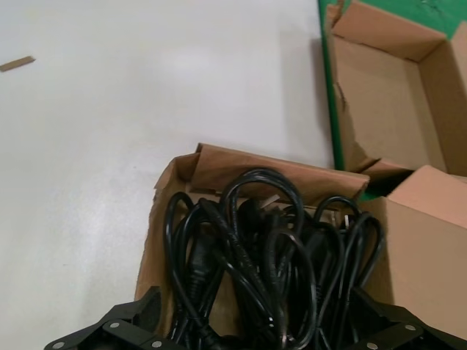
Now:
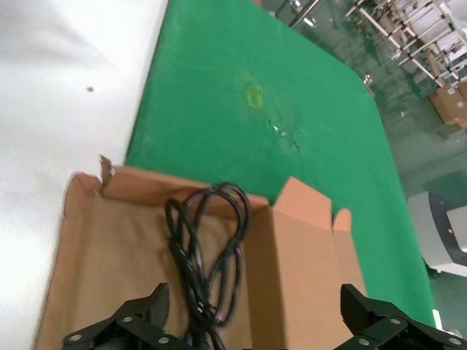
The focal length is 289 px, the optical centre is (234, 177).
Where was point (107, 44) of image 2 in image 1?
out of view
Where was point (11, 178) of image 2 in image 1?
[267, 32]
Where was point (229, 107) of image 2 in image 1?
out of view
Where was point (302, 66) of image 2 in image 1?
out of view
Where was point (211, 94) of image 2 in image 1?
out of view
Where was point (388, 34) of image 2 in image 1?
out of view
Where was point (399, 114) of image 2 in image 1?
out of view
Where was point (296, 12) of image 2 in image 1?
out of view
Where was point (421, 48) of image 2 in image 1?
out of view
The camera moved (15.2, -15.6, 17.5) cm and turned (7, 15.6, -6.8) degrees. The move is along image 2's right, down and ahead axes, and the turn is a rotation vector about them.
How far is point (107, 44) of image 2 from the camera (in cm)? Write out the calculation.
In image 1: out of view, so can't triangulate
Depth ≈ 37.5 cm
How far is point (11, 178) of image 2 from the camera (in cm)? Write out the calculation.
In image 1: (267, 32)
Lens distortion: small
With the camera's turn undone = (267, 32) rotated by (-7, -15.6, 6.8) degrees = (202, 74)
Shift in x = 202 − 11 = 191 px
Pixels from centre = 202 − 234 = -32 px
Depth = (focal length × move right − pixels from centre × move ahead) ÷ shift = (289 × 15.2 − (-32) × 17.5) ÷ 191 = (4392.8 − (-560)) ÷ 191 = 4952.8 ÷ 191 = 25.9 cm
